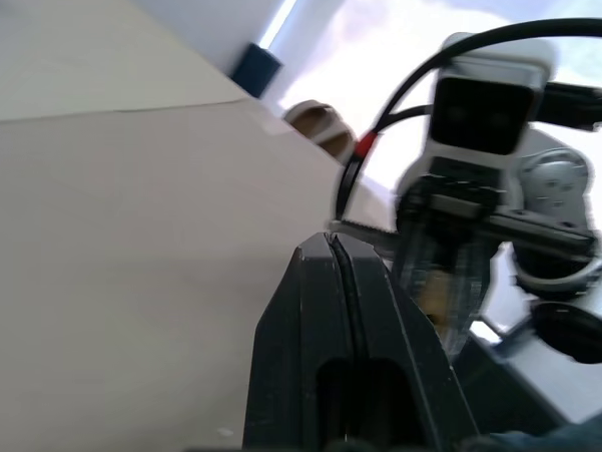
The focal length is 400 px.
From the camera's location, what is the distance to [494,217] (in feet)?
0.574

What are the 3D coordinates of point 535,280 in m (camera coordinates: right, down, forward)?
(0.186, 0.043, 0.312)

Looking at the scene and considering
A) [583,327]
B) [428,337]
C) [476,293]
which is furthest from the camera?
[583,327]

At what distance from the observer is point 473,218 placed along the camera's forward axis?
0.178m

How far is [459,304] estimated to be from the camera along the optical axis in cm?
15.0

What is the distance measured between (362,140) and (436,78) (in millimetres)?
55

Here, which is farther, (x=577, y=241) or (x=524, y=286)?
(x=524, y=286)

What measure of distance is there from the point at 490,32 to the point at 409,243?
0.091 meters

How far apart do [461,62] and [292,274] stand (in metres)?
0.132

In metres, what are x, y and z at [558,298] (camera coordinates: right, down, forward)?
(0.202, 0.057, 0.309)

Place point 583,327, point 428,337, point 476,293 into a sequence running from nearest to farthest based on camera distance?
point 428,337 < point 476,293 < point 583,327

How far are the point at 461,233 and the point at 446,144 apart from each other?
4.2cm

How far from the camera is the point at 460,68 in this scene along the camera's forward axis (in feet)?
0.526

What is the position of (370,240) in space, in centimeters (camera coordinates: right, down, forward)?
(3.6, 0.7, 20.8)

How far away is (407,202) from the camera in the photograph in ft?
0.643

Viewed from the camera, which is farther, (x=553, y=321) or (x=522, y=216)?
(x=553, y=321)

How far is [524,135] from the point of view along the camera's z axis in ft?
0.557

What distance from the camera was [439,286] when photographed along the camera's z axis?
0.155m

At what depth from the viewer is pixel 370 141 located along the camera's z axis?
21.5cm

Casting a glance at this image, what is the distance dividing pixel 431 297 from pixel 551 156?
0.537 ft

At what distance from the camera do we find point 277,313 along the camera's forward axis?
0.069m

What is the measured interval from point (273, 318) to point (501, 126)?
0.147 meters

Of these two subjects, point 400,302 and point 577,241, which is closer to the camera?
point 400,302
